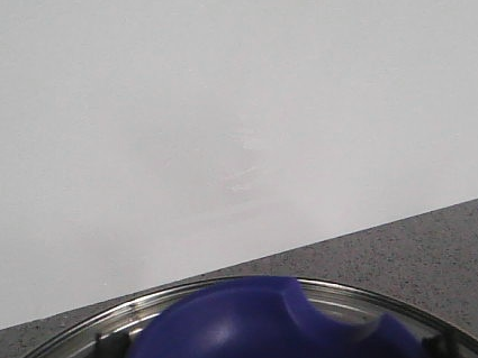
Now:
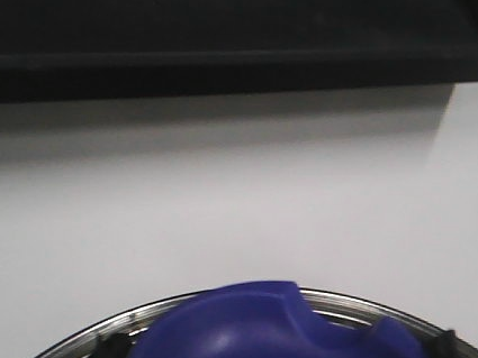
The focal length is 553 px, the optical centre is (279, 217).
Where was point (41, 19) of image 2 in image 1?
out of view
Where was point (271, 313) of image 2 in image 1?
moved
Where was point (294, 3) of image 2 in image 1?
out of view
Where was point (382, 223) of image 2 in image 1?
[310, 25]
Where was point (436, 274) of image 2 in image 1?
[374, 96]
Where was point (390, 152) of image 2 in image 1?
out of view
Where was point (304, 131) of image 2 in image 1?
out of view
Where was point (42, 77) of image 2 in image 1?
out of view
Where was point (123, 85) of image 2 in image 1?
out of view
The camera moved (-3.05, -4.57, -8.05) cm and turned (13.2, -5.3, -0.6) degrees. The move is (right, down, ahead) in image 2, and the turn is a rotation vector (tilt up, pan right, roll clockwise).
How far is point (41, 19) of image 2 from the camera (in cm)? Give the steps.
In image 1: out of view, so can't triangulate
Estimated depth ≈ 28.5 cm
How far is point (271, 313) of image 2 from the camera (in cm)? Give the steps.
In image 1: it moved, so can't triangulate
Estimated depth ≈ 11.6 cm
